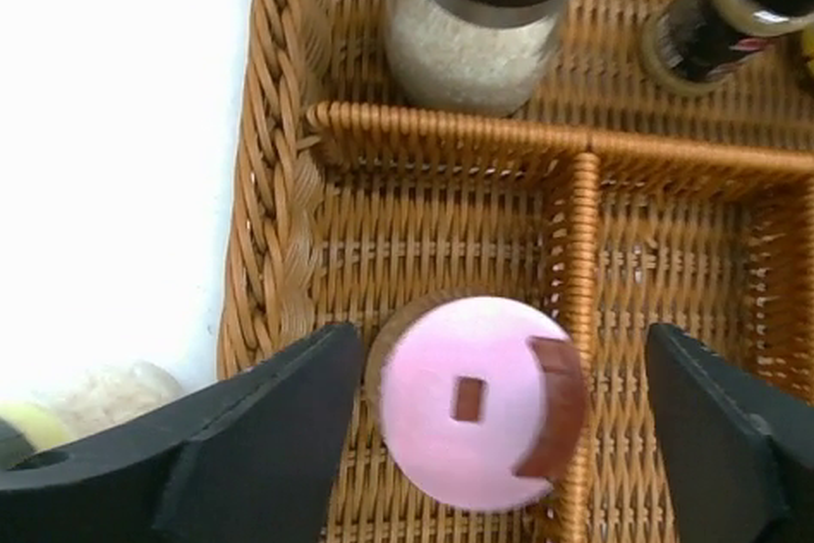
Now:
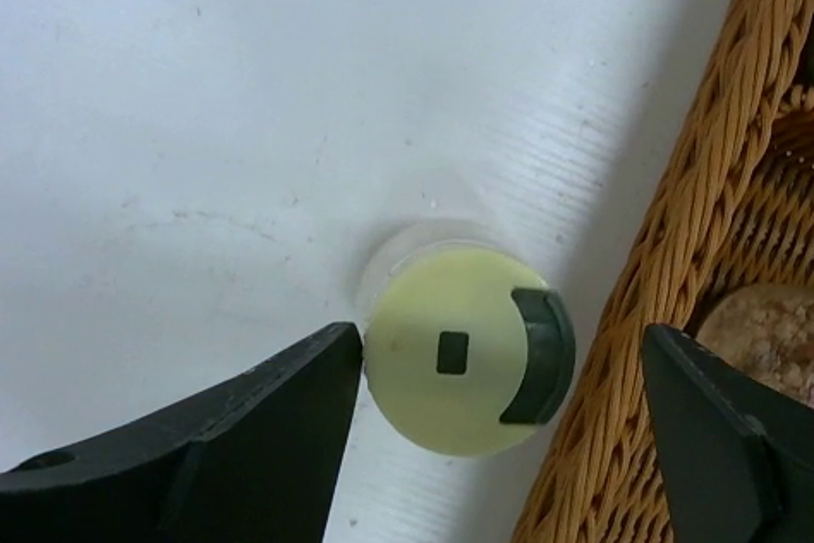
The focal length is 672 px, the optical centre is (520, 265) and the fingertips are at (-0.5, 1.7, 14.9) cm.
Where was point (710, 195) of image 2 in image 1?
[244, 248]
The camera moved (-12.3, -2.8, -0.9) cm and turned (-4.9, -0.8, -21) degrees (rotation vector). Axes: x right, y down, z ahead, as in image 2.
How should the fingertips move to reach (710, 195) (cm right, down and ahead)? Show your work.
Same point in image 1: (244, 248)
Lens distortion: small
Corrected for the turn = (244, 248) rotated by (4.9, 0.8, 21) degrees = (286, 95)
Shift in x = 286 - 710 = -424 px
Pixels from centre = 286 - 520 = -234 px
Depth = (focal length × move right - pixels from centre × move ahead) / shift = (672 × (-12.3) - (-234) × (-0.9)) / (-424) = (-8265.6 - 210.6) / (-424) = -8476.2 / (-424) = 20.0 cm
Right of the camera = (x - centre x) × depth / focal length = (710 - 520) × 20.0 / 672 = 5.7 cm
Down from the camera = (y - centre y) × depth / focal length = (195 - 265) × 20.0 / 672 = -2.1 cm
From the fingertips = (right, down, depth) - fingertips = (5.7, -2.1, 20.0) - (-0.5, 1.7, 14.9) = (6.2, -3.8, 5.1) cm
Between the fingers? no
